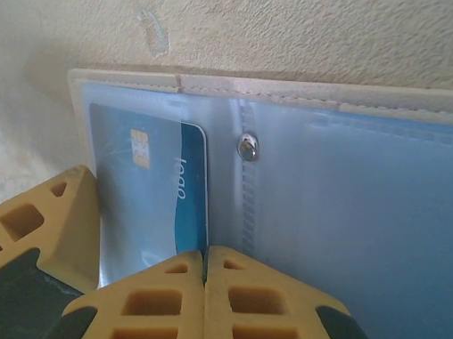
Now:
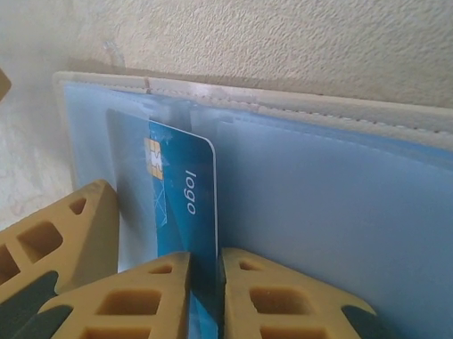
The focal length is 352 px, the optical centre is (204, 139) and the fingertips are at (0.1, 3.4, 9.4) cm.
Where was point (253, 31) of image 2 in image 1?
[390, 22]
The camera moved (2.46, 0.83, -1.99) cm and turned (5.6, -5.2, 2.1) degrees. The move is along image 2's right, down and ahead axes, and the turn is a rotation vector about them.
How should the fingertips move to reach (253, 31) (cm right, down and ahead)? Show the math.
Same point in image 1: (390, 22)
Lens distortion: small
Corrected for the turn = (390, 22) rotated by (-5.6, 5.2, -2.1) degrees = (423, 47)
Parallax in x = 423 - 253 = 170 px
Pixels from centre = 423 - 204 = 219 px
Depth = (focal length * move right - pixels from centre * move ahead) / parallax = (352 * 2.46 - 219 * (-1.99)) / 170 = (865.92 - (-435.81)) / 170 = 1301.73 / 170 = 7.7 cm
Right of the camera = (x - centre x) * depth / focal length = (253 - 204) * 7.7 / 352 = 1.1 cm
Down from the camera = (y - centre y) * depth / focal length = (31 - 139) * 7.7 / 352 = -2.4 cm
Offset = (right, down, depth) - fingertips = (1.1, -2.4, 7.7) - (0.1, 3.4, 9.4) = (1.0, -5.8, -1.7) cm
Would the fingertips close on that exact spot? no
